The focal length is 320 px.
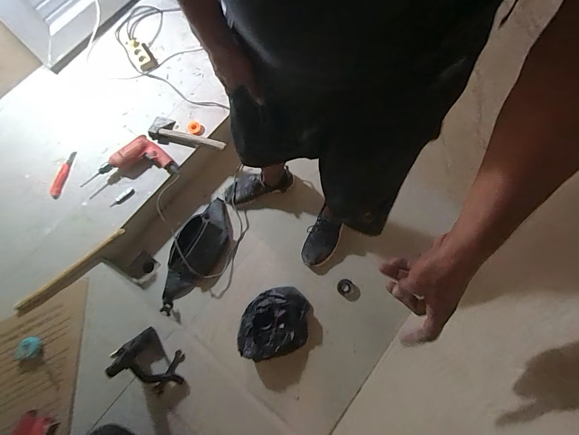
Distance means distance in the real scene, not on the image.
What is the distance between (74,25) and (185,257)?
1118 mm

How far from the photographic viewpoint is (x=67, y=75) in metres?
1.405

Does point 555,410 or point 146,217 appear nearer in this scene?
point 555,410

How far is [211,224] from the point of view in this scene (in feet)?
3.966

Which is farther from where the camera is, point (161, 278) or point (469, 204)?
point (161, 278)

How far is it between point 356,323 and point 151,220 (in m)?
0.866

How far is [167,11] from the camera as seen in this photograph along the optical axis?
1444 mm

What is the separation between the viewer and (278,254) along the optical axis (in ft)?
4.056

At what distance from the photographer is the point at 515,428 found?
41.0cm

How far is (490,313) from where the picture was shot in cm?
64.6

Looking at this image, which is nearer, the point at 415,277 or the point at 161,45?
the point at 415,277

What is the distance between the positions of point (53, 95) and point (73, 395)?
1209 mm

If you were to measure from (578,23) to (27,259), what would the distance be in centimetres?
154.2

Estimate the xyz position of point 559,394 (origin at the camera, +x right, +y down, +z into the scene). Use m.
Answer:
(0.328, 0.215, 0.385)

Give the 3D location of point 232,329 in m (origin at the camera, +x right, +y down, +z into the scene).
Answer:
(-0.204, 0.399, 1.135)

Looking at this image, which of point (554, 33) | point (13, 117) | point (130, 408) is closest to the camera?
point (554, 33)

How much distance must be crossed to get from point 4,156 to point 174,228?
0.742m

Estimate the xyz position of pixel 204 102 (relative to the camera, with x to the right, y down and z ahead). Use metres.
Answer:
(-0.347, -0.470, 1.298)

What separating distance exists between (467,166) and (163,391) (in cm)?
122.4

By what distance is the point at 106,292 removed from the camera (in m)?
1.113

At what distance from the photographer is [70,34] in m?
1.354

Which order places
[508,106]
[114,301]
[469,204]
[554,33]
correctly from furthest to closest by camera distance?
[114,301] > [469,204] > [508,106] > [554,33]

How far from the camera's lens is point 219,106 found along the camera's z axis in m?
1.286
